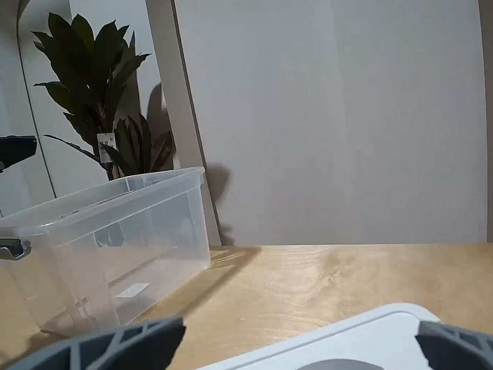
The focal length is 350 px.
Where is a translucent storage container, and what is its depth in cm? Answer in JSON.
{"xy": [91, 256], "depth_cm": 37.5}
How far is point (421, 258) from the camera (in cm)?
48.6
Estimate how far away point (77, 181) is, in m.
2.16
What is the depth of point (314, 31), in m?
1.40
